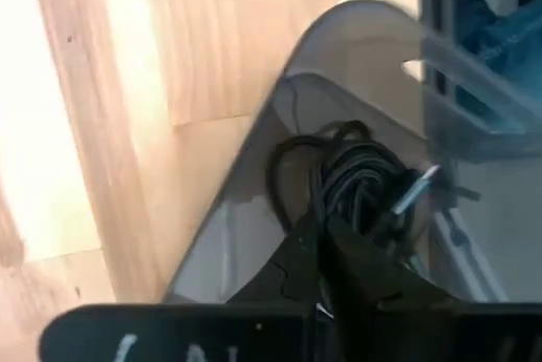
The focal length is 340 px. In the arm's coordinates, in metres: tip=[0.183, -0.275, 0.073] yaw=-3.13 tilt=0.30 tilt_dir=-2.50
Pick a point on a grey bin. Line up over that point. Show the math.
Grey bin: pixel (259, 184)
Spot straight below the gripper: (268, 184)
Gap right in the image ≈ -0.005 m
Gap up in the image ≈ 0.000 m
Image right, in the arm's axes = (cos(yaw), sin(yaw)) = (cos(-3.13), sin(-3.13)) = (-1.000, -0.012)
Image up, in the arm's axes = (-sin(yaw), cos(yaw)) = (0.012, -1.000)
Move = gap right × image right + gap up × image up = -0.005 × (-1.000, -0.012) + 0.000 × (0.012, -1.000) = (0.005, 0.000) m
New position = tip + move = (0.183, -0.275) + (0.005, 0.000) = (0.188, -0.275) m
Distance to move = √(0.005² + 0.000²) = 0.005 m
Already lined up (within 0.02 m)? 0.005 < 0.02, so yes
